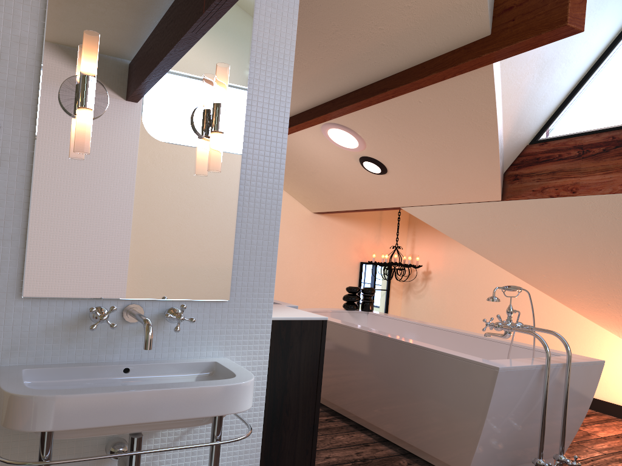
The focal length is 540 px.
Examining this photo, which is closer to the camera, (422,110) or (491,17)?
(491,17)

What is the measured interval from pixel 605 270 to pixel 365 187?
6.46ft

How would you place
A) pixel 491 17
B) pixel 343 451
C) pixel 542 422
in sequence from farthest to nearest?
pixel 343 451 → pixel 542 422 → pixel 491 17

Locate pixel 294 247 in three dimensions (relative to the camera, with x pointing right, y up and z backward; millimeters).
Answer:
(-173, 78, -5798)

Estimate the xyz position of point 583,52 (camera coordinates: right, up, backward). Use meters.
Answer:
(1.53, 1.14, -3.02)

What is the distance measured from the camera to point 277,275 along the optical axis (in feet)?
18.7

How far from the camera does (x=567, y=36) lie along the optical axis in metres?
2.13

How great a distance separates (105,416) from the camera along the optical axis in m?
1.29

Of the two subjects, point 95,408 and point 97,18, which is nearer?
point 95,408

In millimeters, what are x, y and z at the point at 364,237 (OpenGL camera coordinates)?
(616, 197, -6237)

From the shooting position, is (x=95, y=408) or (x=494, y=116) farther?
(x=494, y=116)

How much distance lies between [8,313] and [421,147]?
274 cm

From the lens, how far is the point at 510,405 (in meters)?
2.57

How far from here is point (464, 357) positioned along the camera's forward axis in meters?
2.64

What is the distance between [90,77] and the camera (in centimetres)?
147

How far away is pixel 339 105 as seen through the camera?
342 cm

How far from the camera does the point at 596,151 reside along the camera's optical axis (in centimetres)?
307

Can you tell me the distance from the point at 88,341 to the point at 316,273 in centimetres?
442

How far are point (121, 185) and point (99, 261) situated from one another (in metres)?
0.23

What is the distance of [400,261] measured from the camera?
593 cm

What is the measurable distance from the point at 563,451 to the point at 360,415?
1.21m

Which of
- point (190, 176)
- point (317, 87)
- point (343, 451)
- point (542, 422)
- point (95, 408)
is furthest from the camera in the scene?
point (317, 87)

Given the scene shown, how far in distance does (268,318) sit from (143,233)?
20.2 inches
